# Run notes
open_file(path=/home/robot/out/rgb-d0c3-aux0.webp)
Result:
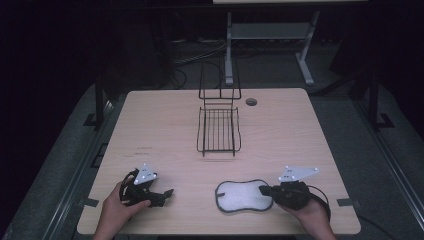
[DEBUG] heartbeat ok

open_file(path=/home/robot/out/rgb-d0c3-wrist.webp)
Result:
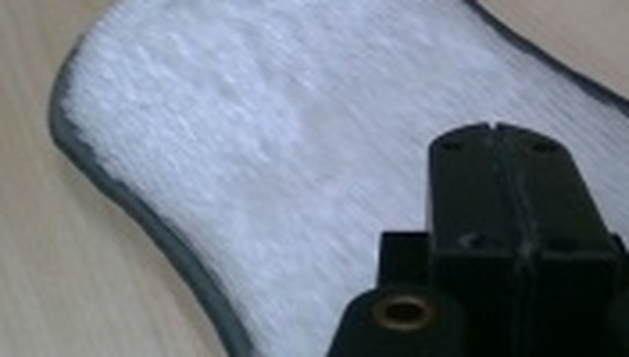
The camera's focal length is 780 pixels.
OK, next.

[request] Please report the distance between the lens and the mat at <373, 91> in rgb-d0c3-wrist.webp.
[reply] Looks like 7.0 inches.
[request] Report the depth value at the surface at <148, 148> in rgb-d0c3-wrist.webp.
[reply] The depth is 7.2 inches.
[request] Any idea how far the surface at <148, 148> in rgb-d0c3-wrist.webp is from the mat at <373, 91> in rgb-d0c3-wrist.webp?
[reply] It's about 2.1 inches.
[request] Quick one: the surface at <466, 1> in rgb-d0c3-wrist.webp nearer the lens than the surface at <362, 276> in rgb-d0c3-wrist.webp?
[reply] no
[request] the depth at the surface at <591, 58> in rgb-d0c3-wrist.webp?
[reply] It's roughly 6.7 inches from the lens.
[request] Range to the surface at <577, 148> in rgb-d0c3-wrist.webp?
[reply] I'd estimate 6.3 inches.
